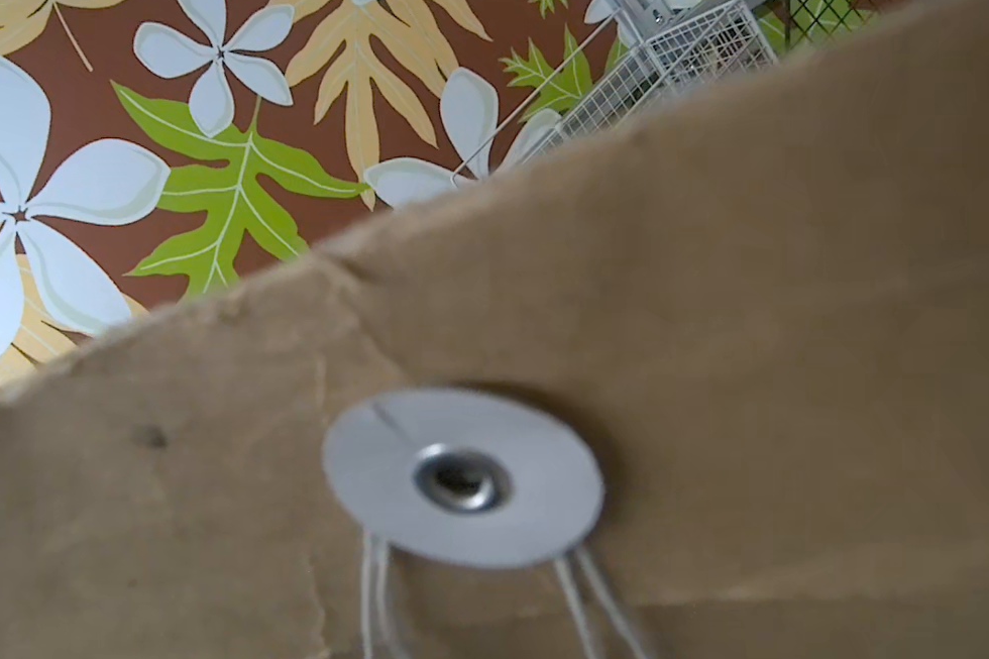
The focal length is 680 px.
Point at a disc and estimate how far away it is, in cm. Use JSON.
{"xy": [460, 473], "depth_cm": 6.1}
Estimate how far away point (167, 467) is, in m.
0.069
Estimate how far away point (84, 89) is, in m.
0.625
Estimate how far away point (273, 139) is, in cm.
66.7
